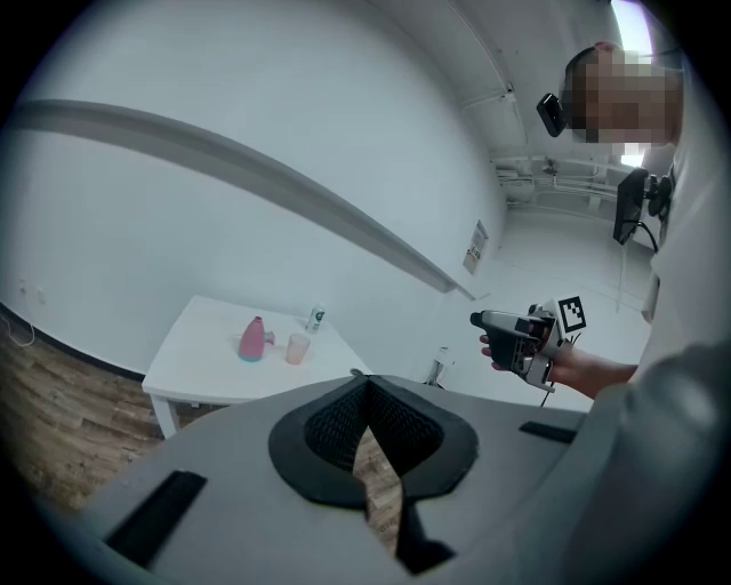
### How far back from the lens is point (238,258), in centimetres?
That's 77.1 centimetres.

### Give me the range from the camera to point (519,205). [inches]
I'd estimate 75.2 inches.

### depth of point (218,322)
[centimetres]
Roughly 58.2 centimetres.

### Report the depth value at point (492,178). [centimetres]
Estimated at 163.1 centimetres.

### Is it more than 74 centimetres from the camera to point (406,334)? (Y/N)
Y.

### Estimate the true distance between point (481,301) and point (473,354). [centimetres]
Estimated: 77.2 centimetres.

